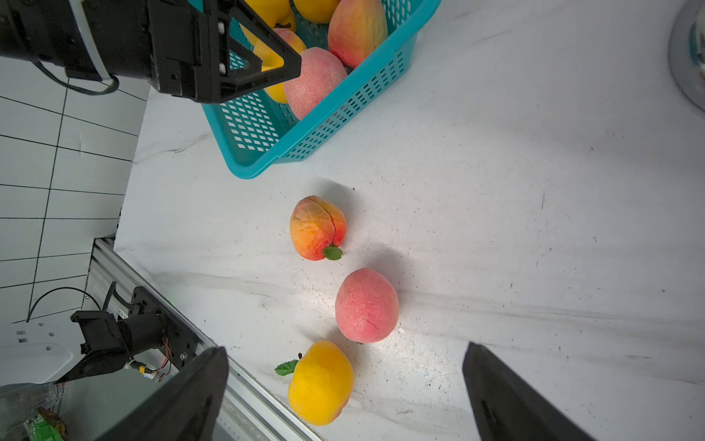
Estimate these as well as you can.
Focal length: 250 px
Compute the left/right, up/down and forward/back components of the move to the teal basket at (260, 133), in the hand frame. Reply in plain English.

Relative to the gripper's fingertips, the teal basket is positioned 115 millimetres left, 36 millimetres up and 287 millimetres forward.

sideways offset the peach at (365, 300) vs gripper
Reply in plain English.

Lining my fingers up with the peach at (365, 300) takes a sideways move of 21 millimetres right.

Along the direction of approach, how far does the peach at (365, 300) lie ahead of the tips? Reply in plain English.

The along-axis distance from the fingertips to the peach at (365, 300) works out to 130 millimetres.

